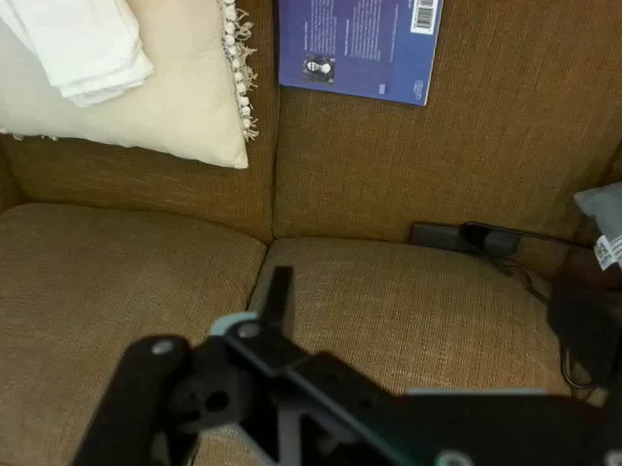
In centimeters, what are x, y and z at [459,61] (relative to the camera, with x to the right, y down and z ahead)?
(20.8, -24.1, 65.7)

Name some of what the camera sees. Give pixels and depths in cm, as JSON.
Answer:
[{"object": "cream pillow", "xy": [191, 97], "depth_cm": 66.7}, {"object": "cloth", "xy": [88, 54], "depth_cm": 57.9}, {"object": "blue book", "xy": [359, 52], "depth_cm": 68.6}]

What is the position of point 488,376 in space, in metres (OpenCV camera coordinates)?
(0.240, 0.194, 0.634)

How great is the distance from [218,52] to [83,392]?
1.577ft

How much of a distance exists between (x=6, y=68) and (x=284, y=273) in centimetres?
76.2

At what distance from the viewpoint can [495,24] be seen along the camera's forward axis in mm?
621

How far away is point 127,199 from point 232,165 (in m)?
0.286

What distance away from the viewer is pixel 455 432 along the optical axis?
0.245 feet

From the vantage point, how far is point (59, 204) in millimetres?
983

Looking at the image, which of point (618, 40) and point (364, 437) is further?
point (618, 40)

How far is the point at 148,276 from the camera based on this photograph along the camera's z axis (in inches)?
30.84

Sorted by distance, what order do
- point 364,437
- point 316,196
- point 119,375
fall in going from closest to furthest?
point 364,437
point 119,375
point 316,196

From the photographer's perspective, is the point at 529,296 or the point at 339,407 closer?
the point at 339,407

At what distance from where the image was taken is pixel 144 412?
88 mm

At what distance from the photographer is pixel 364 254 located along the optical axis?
32.65 inches

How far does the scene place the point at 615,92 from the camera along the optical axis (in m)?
0.626

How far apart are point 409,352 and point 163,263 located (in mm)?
427

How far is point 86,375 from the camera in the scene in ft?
2.090
